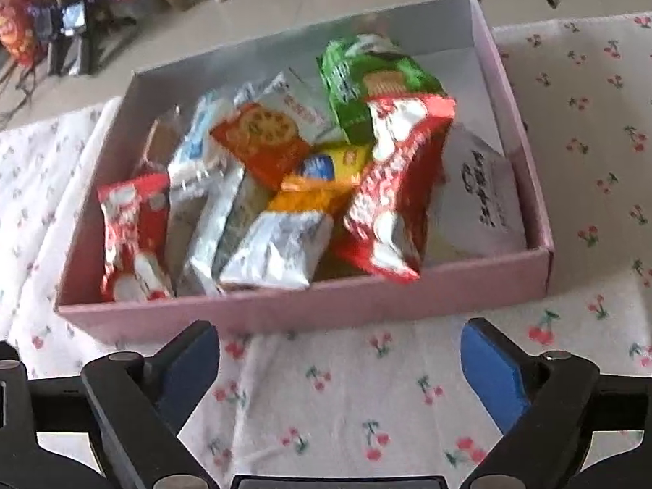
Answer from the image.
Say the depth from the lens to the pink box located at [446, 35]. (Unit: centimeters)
34.5 cm
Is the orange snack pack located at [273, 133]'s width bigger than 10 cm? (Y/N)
N
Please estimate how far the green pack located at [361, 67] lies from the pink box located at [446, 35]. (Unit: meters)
0.100 m
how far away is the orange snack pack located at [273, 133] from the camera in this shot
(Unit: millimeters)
298 mm
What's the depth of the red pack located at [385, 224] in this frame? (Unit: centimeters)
21.5 cm
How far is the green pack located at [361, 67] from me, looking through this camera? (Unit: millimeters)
276 mm
